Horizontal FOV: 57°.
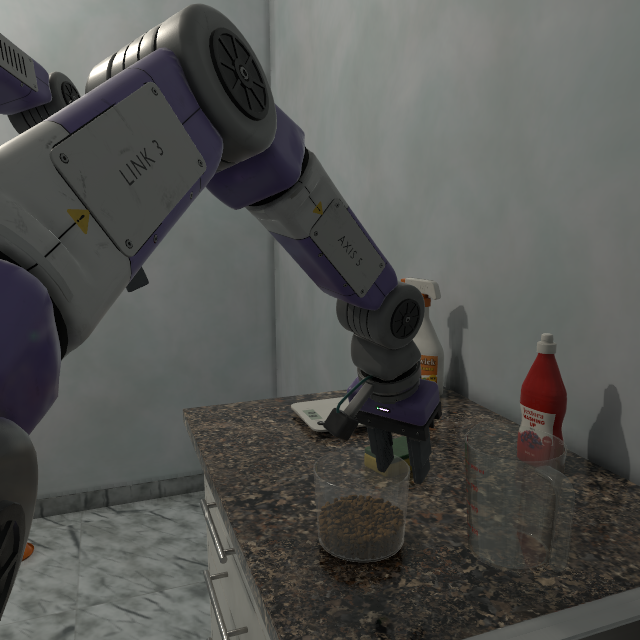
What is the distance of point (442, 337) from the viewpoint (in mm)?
1436

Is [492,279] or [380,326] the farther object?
[492,279]

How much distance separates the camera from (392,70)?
62.18 inches

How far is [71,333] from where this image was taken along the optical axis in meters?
0.221

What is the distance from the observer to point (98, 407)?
2.630 m

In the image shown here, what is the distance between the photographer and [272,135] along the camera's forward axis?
0.390 m

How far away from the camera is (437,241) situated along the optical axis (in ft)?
4.682

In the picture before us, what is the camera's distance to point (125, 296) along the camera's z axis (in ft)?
8.493

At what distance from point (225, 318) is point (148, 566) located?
3.599 feet

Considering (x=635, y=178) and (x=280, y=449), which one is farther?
(x=280, y=449)

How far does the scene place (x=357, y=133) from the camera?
5.959 ft

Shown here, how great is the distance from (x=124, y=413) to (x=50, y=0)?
1.720m

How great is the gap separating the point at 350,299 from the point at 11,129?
2.299 meters

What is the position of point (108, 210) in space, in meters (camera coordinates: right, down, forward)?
(-0.088, -0.046, 0.246)

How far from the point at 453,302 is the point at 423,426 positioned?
78.2 centimetres

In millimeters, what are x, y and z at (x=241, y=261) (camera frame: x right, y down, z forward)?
(-365, -272, 2741)

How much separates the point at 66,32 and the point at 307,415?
201.5 cm

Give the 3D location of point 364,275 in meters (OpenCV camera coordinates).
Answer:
(0.041, -0.041, 0.539)

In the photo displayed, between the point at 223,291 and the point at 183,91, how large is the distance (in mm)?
2440

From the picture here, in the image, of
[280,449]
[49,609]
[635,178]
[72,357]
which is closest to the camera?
[635,178]

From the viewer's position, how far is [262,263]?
2.777m

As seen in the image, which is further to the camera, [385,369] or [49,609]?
[49,609]

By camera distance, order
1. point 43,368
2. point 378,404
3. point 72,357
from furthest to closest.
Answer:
1. point 72,357
2. point 378,404
3. point 43,368
